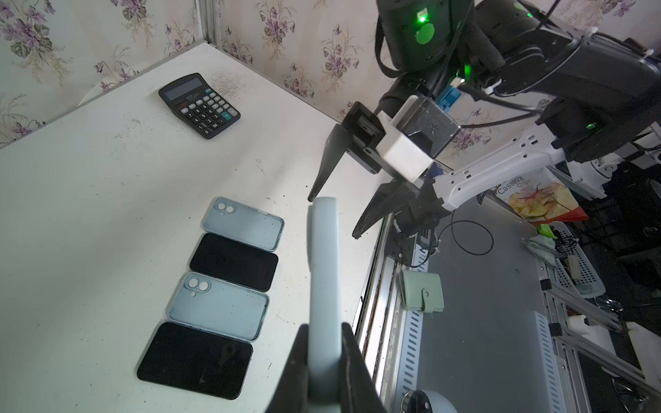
- Check whether the width of the pale blue case at (246, 225) is under 10 cm.
- yes
- Work out how far the calculator at (198, 105) is from the camera's viewpoint. In centimeters, please. No need to be exact.
- Roughly 56 cm.
- Please tell me the depth of the pale blue case at (246, 225) as seen from the camera. In centimeters, please. No need to be exact.
- Roughly 48 cm.
- Tell me the actual length of the pale blue case at (246, 225). In centimeters, please. No need to be exact.
- I'd put the pale blue case at (246, 225) at 15 cm.
- What's your best estimate of how long the phone at (193, 360) is? In centimeters, please. No need to be exact.
- Probably 15 cm.
